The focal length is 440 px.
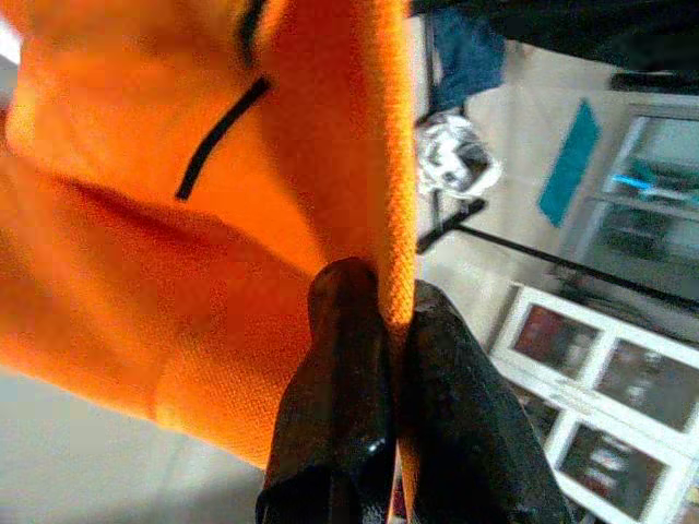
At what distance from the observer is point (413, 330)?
0.231 ft

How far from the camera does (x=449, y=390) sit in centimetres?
6.1

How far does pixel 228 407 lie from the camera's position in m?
0.110

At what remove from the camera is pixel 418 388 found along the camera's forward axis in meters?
0.064

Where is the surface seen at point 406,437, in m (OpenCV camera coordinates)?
(0.009, 0.027, 0.066)

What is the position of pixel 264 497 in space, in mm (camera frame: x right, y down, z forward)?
(-11, 31, 57)

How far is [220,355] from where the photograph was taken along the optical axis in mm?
115

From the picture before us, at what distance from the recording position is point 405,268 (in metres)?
0.071

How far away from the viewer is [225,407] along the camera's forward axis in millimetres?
110

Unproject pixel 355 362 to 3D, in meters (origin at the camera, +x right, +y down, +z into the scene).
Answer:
(0.001, 0.015, 0.062)

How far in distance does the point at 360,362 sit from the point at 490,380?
19 millimetres

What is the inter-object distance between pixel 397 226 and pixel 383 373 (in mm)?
23

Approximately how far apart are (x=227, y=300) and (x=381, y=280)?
6.9cm

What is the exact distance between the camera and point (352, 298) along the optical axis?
0.233 feet

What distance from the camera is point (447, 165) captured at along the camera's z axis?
1.123 metres
